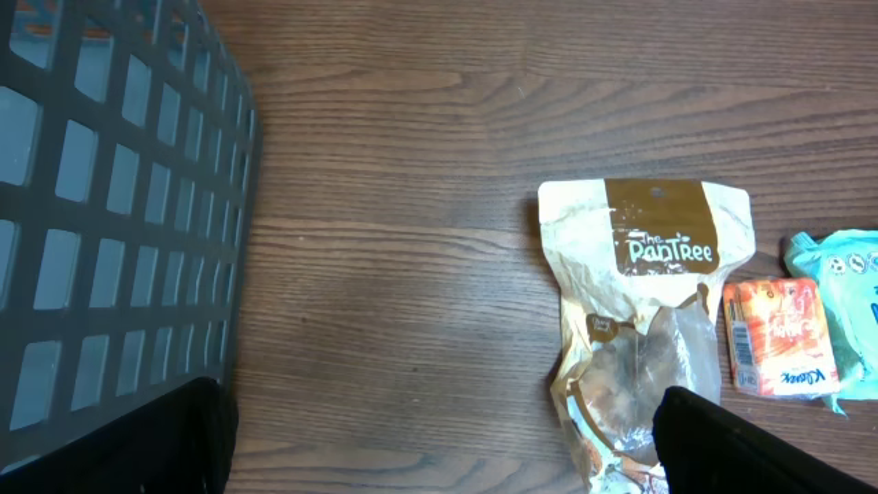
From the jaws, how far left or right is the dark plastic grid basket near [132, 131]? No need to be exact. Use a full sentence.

The left/right gap between the gripper fingers and the dark plastic grid basket near [132, 131] measures 12 centimetres left.

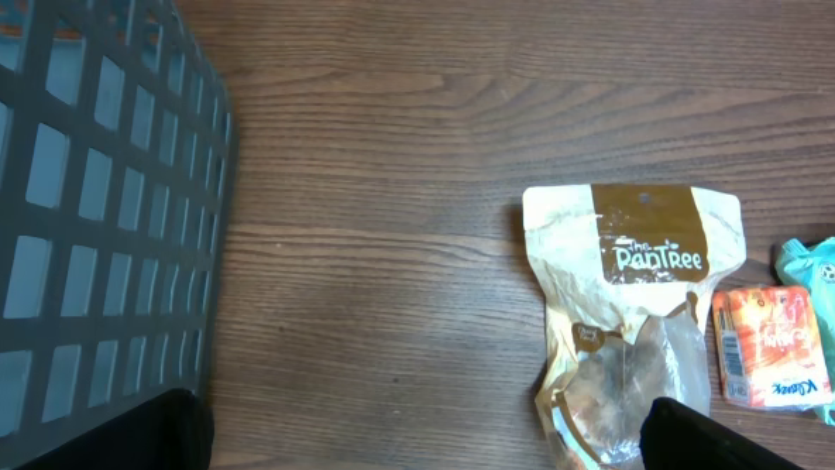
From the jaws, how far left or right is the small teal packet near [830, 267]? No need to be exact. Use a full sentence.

The left/right gap between the gripper fingers and the small teal packet near [830, 267] measures 27 centimetres right.

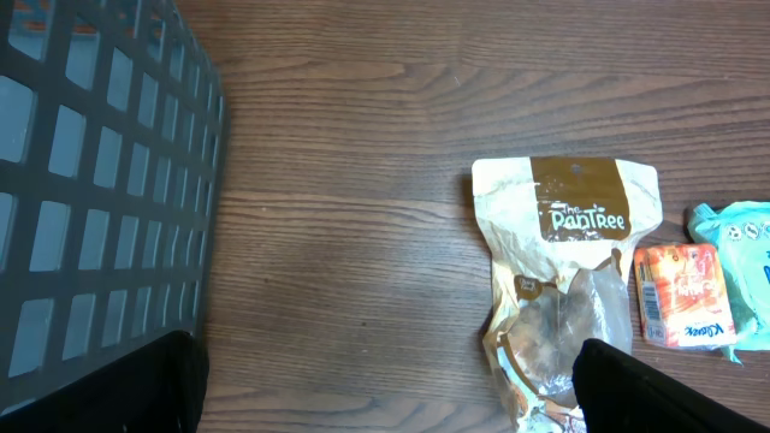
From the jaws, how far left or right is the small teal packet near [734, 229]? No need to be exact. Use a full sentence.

The left/right gap between the gripper fingers and the small teal packet near [734, 229] measures 27 centimetres right.

